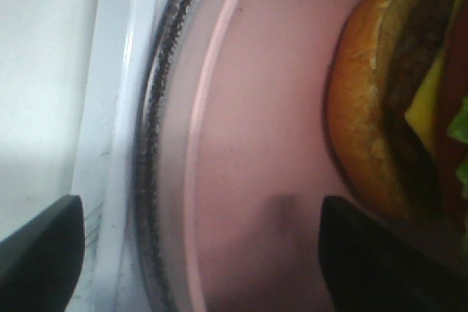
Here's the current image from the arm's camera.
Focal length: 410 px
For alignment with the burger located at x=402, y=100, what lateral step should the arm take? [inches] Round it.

Right: 3 inches.

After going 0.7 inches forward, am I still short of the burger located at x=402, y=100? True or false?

True.

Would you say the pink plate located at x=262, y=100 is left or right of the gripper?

Right.

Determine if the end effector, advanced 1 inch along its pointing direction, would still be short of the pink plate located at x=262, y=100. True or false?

True.

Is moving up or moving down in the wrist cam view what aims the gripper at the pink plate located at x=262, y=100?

Up.

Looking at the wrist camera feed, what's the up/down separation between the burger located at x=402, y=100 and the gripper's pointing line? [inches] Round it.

Up: 1 inch.

